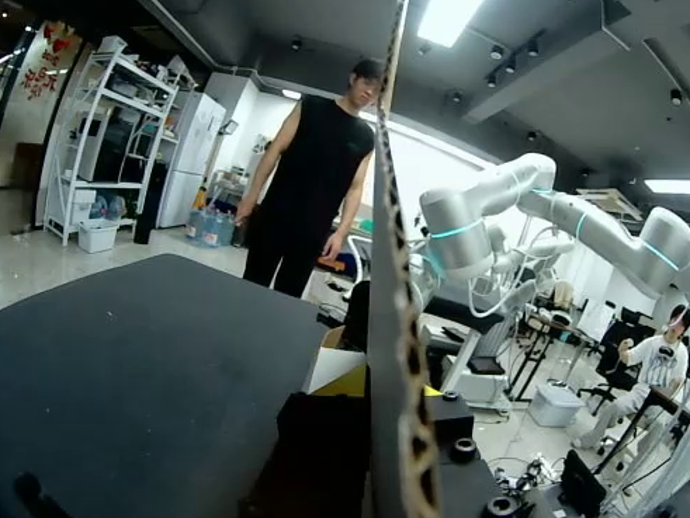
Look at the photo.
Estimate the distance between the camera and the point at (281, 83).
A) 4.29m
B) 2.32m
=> A
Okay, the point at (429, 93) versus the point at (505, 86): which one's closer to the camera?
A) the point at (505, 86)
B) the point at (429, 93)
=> A
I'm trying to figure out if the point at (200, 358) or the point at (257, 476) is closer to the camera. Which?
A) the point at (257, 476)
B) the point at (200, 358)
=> A
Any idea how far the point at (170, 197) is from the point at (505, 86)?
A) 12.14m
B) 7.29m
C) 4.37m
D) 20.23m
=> C
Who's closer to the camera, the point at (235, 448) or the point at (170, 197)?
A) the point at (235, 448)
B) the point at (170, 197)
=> A
